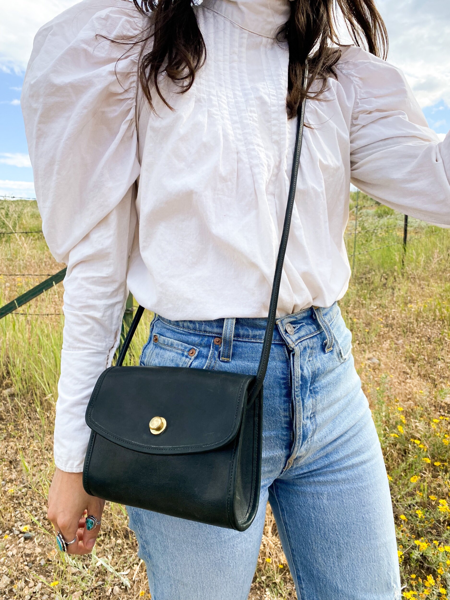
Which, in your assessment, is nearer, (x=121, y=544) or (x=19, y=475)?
(x=121, y=544)

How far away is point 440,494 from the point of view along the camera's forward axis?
6.29ft

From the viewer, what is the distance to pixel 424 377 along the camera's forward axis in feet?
9.18

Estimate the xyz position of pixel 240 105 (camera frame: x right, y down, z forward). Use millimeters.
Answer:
(28, -361, 827)

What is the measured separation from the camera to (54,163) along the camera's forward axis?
2.77 ft

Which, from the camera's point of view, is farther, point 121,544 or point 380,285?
point 380,285

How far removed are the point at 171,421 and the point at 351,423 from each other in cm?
37

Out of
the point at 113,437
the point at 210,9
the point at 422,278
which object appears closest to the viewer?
the point at 113,437

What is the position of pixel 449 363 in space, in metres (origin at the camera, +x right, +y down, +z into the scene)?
(1.44, 0.41, 2.86)

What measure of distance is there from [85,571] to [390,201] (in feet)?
5.67

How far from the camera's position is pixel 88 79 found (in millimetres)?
822

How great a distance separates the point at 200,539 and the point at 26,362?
256 centimetres

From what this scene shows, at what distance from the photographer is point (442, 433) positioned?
2143 millimetres

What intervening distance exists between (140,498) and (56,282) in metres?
2.43

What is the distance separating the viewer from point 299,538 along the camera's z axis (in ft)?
2.96

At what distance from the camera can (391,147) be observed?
0.95 metres

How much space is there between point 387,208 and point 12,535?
8.02 m

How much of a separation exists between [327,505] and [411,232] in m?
5.95

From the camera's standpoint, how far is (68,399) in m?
0.84

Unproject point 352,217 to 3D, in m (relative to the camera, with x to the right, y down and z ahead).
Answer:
(2.47, -1.59, 8.60)

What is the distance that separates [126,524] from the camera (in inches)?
76.7

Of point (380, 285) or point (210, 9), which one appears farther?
point (380, 285)

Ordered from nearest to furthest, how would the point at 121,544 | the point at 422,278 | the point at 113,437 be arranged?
the point at 113,437
the point at 121,544
the point at 422,278
